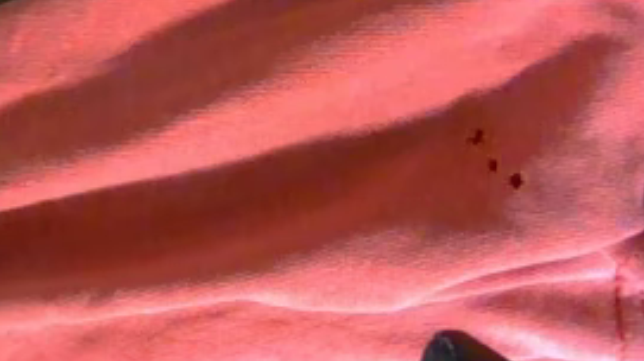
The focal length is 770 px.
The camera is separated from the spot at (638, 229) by 8 inches.
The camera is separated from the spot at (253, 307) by 8 inches.
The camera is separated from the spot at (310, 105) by 7 inches.
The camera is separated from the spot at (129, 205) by 8 inches.
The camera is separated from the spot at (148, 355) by 8 inches.
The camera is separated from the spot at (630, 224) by 8 inches.
